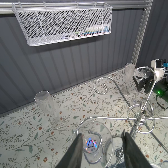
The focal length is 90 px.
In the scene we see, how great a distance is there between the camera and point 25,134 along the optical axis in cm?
54.1

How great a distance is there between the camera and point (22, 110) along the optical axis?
65.3 centimetres

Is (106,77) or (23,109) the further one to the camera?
(106,77)

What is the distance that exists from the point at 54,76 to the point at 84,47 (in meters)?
0.265

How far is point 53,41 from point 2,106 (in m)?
0.509

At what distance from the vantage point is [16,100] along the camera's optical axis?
2.204 feet

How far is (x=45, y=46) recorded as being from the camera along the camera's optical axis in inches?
21.67

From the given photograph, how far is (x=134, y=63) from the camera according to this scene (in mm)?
885

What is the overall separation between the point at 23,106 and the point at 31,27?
47.7 centimetres

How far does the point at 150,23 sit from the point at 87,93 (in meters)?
0.684

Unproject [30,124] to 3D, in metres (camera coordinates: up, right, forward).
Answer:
(-0.204, -0.279, 0.577)

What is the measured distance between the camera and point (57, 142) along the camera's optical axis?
0.483m

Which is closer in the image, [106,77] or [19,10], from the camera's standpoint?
[19,10]

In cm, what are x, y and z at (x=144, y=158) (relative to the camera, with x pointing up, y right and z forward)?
(-4.7, 4.0, 5.6)

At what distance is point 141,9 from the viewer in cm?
61.3

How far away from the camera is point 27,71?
1.942ft

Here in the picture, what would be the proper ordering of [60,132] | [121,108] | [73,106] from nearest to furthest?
[60,132] → [121,108] → [73,106]
